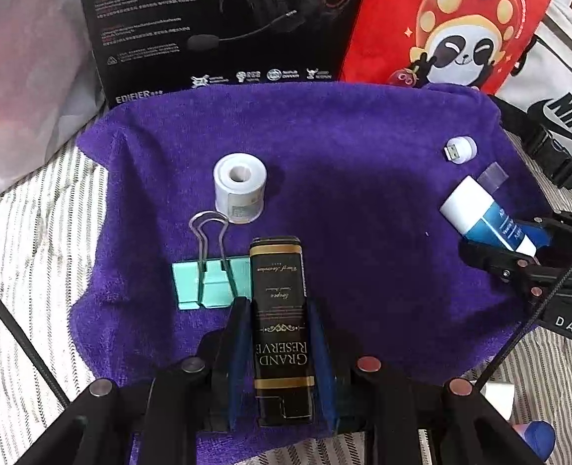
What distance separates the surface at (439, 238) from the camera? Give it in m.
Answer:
Somewhere near 0.198 m.
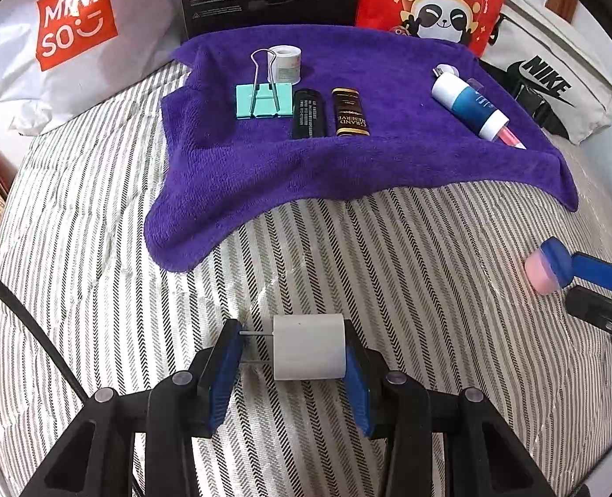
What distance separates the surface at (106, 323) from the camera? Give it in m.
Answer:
Somewhere near 0.115 m.
